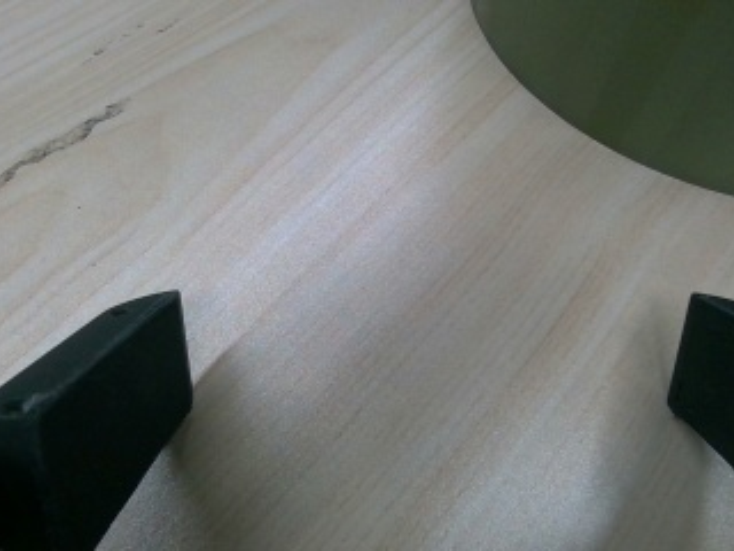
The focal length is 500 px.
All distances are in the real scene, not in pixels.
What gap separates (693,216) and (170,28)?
14.9 cm

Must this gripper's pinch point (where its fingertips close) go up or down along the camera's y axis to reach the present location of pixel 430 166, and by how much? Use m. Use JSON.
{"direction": "up", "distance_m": 0.034}

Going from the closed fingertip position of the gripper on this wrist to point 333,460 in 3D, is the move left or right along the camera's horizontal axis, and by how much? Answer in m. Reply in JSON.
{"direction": "left", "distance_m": 0.020}

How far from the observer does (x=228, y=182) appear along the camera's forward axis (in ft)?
0.396

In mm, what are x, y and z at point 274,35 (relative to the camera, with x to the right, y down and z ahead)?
(-27, -69, 144)

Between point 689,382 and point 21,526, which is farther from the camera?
point 689,382

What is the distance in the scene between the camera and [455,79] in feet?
0.439

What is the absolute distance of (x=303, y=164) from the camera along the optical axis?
123 mm

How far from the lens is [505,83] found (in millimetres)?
133

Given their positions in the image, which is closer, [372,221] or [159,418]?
[159,418]

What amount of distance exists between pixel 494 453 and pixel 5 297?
0.349 feet

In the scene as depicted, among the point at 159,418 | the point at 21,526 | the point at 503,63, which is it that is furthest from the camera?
the point at 503,63

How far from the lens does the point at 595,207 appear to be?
4.50 inches

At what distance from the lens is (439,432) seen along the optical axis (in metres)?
0.093

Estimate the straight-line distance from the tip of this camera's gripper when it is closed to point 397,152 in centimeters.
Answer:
4.0

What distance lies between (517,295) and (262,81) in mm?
88

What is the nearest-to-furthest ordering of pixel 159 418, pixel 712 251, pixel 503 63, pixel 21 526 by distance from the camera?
pixel 21 526 < pixel 159 418 < pixel 712 251 < pixel 503 63

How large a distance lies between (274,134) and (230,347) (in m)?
0.056

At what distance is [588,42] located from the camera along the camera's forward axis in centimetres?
10.7

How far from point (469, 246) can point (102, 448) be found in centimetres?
7.8

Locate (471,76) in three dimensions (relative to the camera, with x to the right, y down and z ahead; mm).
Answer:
(29, -54, 134)

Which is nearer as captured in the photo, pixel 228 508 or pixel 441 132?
pixel 228 508

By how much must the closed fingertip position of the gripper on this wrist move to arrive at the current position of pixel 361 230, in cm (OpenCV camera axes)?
(-1.5, -1.8, 0.0)

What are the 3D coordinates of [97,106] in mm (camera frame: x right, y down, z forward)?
(-71, -44, 133)

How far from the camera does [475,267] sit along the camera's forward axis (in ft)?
0.356

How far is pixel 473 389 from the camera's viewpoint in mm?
97
